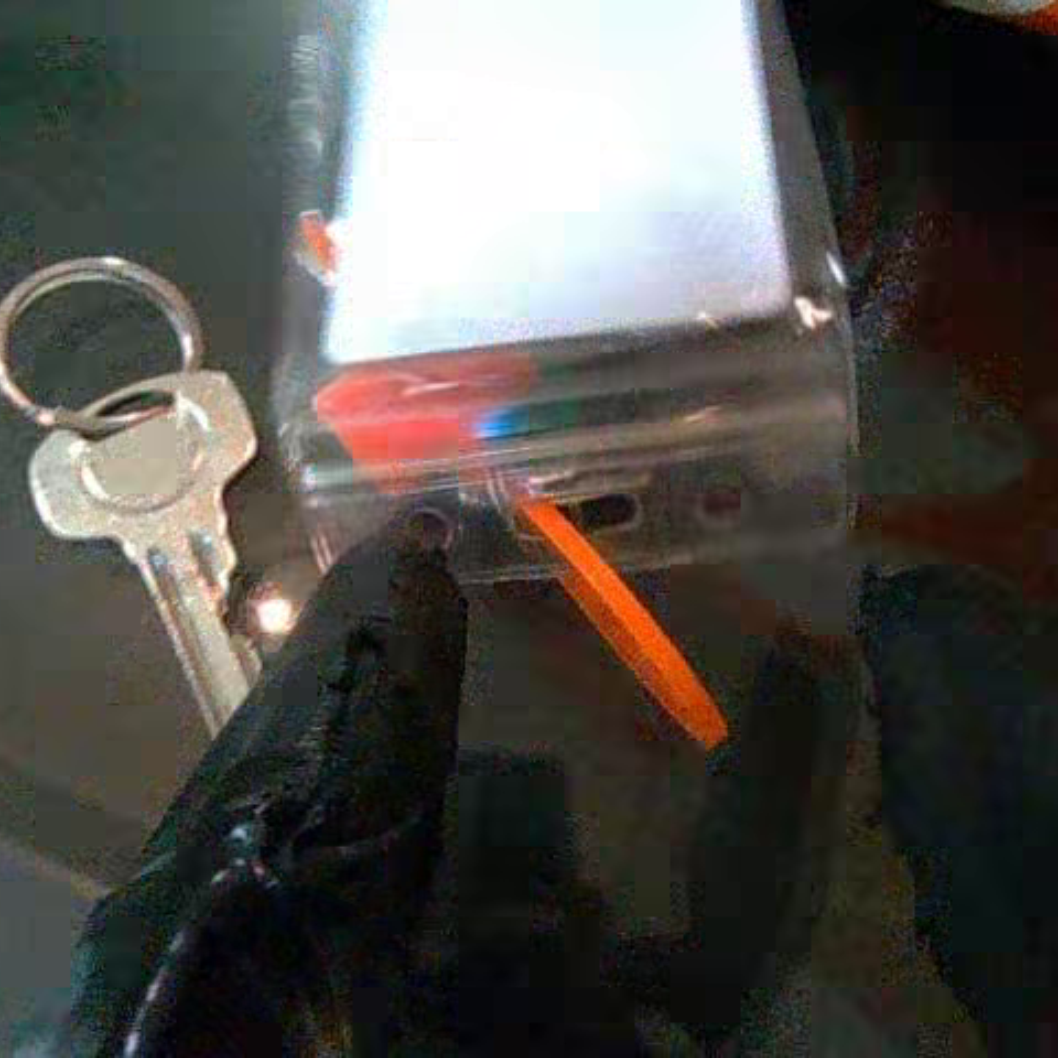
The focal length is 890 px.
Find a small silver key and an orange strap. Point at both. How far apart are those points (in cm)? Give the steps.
Small silver key: at (142, 486), depth: about 11.8 cm
Orange strap: at (591, 583), depth: about 10.5 cm
Difference in the image plane: about 6.1 cm
Depth difference = 11.8 - 10.5 = 1.3 cm
Straight-line distance = sqrt(difference in the image plane^2 + depth difference^2) = sqrt(6.1^2 + 1.3^2) = 6.2 cm
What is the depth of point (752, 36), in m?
0.121
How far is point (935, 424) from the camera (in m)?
0.130
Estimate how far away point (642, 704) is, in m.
0.114
